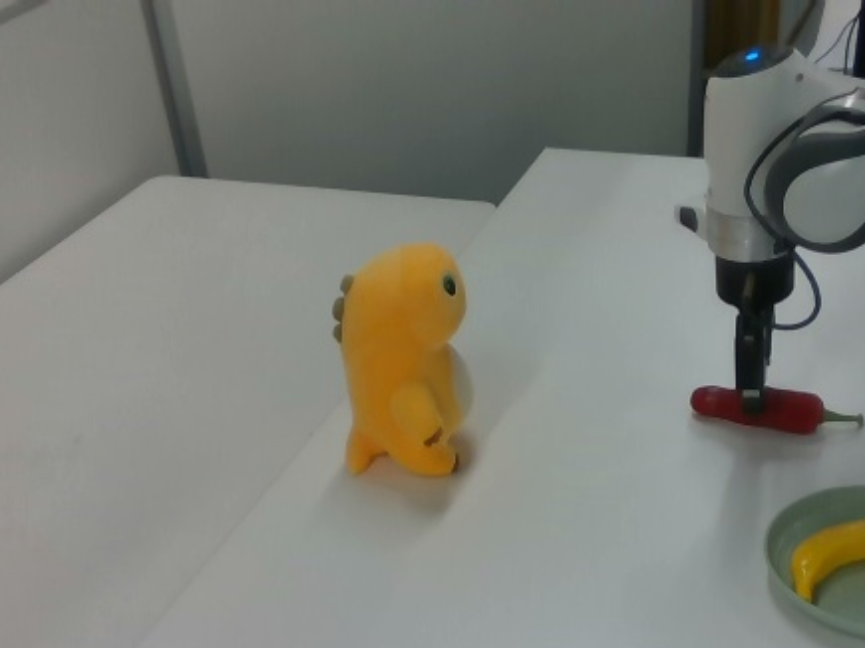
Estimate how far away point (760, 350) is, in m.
1.161
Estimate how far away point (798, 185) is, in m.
0.976
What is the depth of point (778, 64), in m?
1.031
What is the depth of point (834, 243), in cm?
99.6
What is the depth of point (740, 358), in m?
1.172
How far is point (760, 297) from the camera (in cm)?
116.1
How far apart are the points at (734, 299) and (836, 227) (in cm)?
19.8
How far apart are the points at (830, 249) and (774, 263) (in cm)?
13.7
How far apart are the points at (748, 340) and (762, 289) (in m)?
0.050
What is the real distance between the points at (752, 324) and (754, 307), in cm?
2.0
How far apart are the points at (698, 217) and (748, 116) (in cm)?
13.8
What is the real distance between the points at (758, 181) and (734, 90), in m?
0.086
